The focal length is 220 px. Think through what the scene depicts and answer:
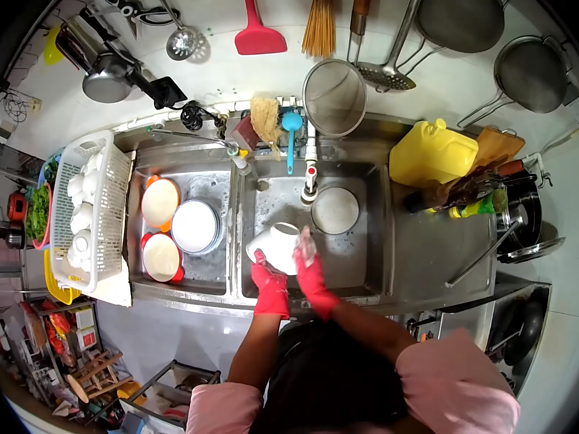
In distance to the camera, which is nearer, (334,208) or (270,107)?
(270,107)

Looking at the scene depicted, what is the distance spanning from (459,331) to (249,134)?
64.3 centimetres

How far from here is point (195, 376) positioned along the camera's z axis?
1285 mm

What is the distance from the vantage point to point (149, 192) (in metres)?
0.829

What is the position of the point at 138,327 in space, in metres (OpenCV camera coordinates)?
(-1.391, 0.999, 1.503)

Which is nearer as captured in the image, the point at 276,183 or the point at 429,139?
the point at 429,139

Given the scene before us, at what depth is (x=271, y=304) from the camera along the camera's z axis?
0.476m

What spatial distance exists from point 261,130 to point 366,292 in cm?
69.4

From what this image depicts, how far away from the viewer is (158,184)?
0.827 meters

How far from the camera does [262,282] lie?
0.514m

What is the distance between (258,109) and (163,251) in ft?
2.356

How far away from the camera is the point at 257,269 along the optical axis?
535 millimetres

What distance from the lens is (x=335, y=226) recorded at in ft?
2.925

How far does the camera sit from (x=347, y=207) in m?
0.914

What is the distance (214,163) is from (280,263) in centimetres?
44.8

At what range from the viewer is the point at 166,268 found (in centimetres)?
82.1

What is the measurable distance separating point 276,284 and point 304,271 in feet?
0.270

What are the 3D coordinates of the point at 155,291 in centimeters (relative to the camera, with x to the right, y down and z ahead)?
(-49.4, 27.1, 67.5)

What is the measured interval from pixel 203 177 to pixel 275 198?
0.305 meters

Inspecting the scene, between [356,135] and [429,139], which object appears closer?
[429,139]

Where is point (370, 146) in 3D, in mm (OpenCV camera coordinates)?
(283, -248, 714)
